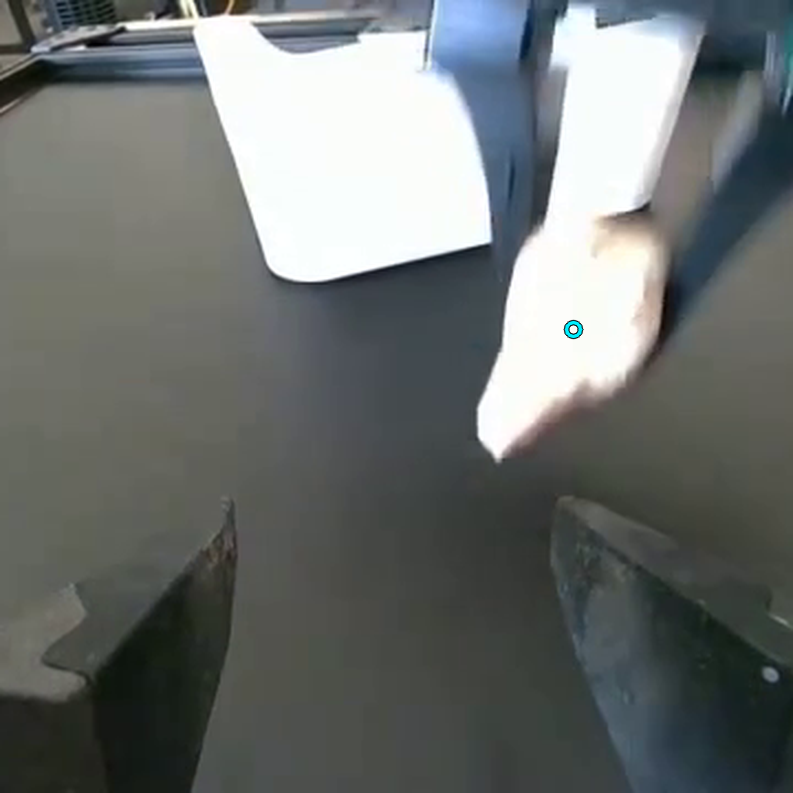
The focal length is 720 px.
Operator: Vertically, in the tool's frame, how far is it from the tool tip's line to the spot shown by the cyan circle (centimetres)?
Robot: up 1.6cm
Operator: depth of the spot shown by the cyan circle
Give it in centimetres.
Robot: 16.2cm
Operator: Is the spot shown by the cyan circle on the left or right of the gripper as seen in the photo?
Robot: right
